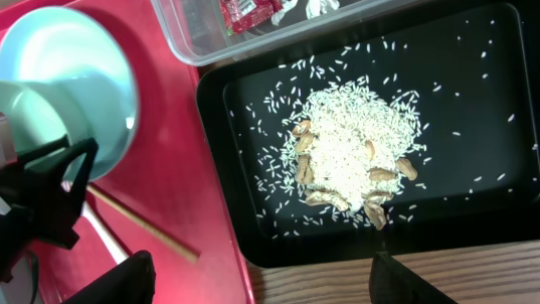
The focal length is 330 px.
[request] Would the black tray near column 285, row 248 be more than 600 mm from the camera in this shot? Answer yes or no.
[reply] no
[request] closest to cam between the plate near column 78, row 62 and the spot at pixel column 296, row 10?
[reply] the spot at pixel column 296, row 10
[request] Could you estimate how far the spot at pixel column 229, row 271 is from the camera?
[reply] 359 mm
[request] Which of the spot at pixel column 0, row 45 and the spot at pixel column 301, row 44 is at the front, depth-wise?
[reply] the spot at pixel column 301, row 44
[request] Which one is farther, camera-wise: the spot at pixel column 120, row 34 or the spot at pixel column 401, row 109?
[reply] the spot at pixel column 120, row 34
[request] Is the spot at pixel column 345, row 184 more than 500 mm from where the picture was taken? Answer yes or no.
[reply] no
